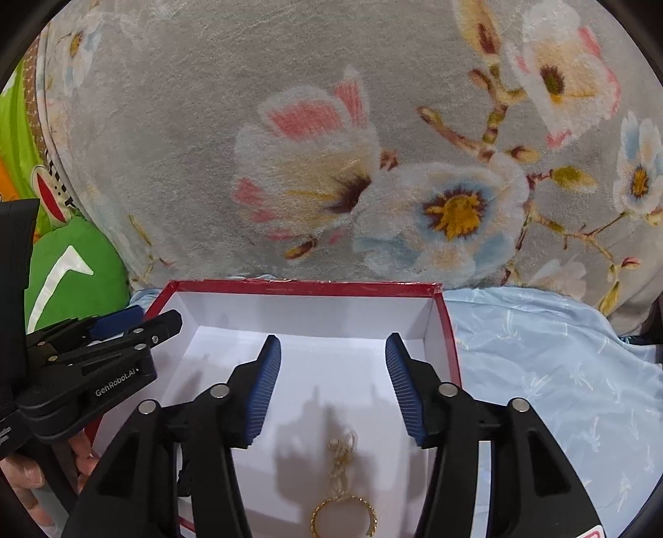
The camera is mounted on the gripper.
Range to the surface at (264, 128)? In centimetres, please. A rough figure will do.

About 21 cm.

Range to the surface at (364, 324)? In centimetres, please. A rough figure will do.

About 28 cm.

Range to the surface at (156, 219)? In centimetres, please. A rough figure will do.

About 32 cm.

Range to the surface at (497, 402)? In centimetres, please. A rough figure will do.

About 22 cm.

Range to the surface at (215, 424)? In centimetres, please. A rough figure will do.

About 6 cm.

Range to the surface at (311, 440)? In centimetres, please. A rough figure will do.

About 21 cm.

